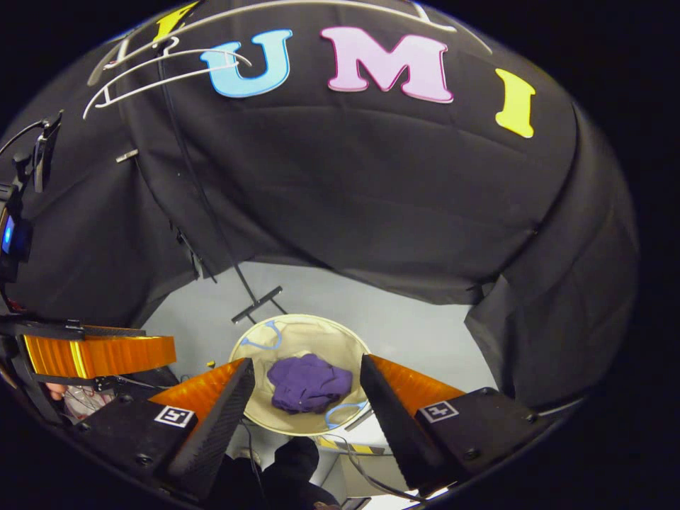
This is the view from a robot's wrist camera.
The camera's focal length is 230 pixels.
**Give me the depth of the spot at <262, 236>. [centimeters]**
108.4

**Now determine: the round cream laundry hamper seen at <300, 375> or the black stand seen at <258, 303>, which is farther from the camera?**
black stand

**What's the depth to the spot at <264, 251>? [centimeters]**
116.2

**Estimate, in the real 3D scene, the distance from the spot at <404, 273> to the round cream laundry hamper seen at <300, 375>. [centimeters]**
70.3

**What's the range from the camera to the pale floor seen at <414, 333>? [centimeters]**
96.0

